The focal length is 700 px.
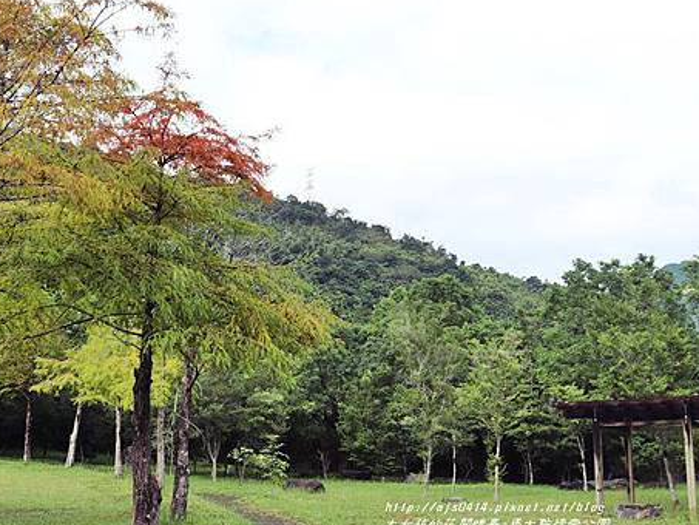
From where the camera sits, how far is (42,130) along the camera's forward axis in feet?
22.1

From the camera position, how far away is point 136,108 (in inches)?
345

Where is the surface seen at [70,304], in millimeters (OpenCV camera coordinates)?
(-3331, 507, 8324)

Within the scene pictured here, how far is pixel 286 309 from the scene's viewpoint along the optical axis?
8.53m

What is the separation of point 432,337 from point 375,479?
33.4 feet

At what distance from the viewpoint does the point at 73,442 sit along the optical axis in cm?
3471

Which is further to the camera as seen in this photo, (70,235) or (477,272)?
(477,272)

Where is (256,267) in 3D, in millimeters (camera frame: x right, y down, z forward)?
(-1162, 69, 8789)

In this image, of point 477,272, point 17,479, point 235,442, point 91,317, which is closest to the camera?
point 91,317

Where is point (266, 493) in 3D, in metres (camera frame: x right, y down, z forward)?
(-3.14, 8.68, 26.30)

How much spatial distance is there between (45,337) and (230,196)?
157 inches

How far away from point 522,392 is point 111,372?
73.1 ft

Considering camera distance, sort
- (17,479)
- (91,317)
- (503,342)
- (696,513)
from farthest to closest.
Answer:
1. (503,342)
2. (17,479)
3. (696,513)
4. (91,317)

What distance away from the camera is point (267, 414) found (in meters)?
35.6

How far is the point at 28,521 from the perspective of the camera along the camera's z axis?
1372 cm

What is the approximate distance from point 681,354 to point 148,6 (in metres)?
29.0

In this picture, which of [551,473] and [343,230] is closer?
[551,473]

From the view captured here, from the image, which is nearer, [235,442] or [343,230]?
[235,442]

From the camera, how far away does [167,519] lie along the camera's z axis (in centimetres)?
1388

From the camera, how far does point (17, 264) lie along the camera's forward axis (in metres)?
7.77

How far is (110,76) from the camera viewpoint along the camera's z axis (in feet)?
26.4

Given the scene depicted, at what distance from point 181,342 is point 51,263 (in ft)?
5.88

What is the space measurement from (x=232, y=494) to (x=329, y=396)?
1536cm
